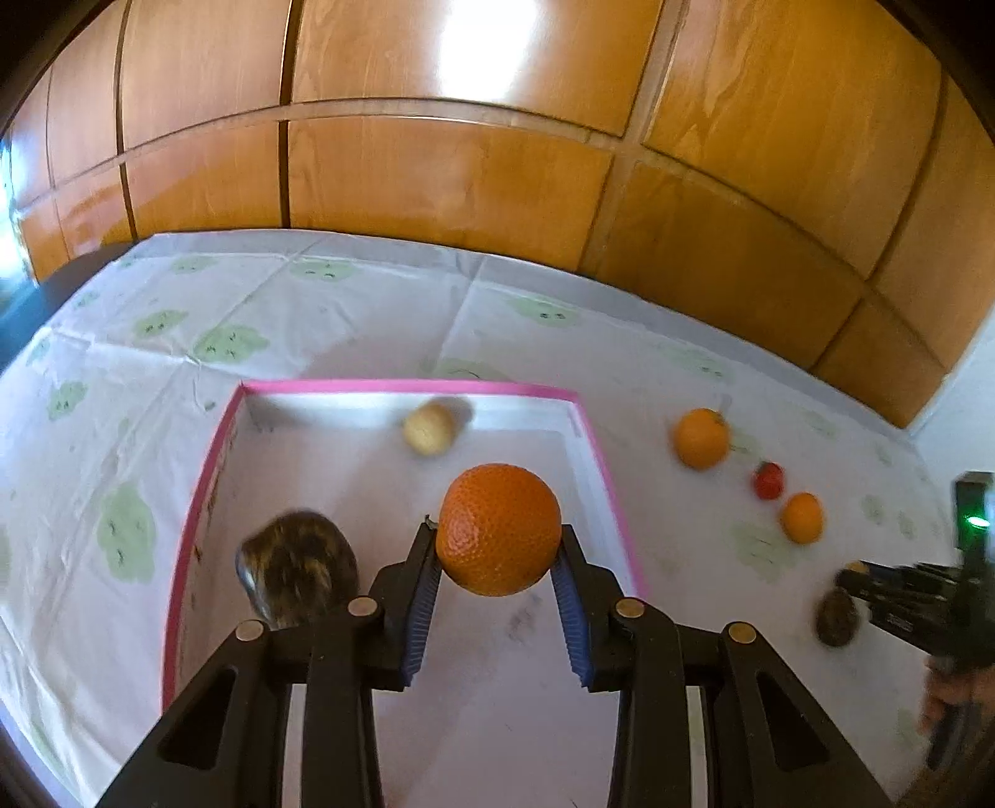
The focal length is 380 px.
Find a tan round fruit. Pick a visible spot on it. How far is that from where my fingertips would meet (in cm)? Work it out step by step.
Where the fingertips would meet: pixel (493, 532), depth ≈ 13.1 cm
Tan round fruit: pixel (430, 427), depth ≈ 18.0 cm
Forward = object depth - fingertip depth = 18.0 - 13.1 = 4.9 cm
Right of the fingertips ≈ -3.0 cm
Down from the fingertips ≈ -3.7 cm
Straight-line distance = √(forward² + right² + down²) = √(4.9² + (-3.0)² + (-3.7)²) = 6.8 cm
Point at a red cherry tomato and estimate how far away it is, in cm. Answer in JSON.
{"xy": [768, 478], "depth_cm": 22.3}
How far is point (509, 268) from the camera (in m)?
0.358
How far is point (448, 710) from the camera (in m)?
0.119
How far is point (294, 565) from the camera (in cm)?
11.4
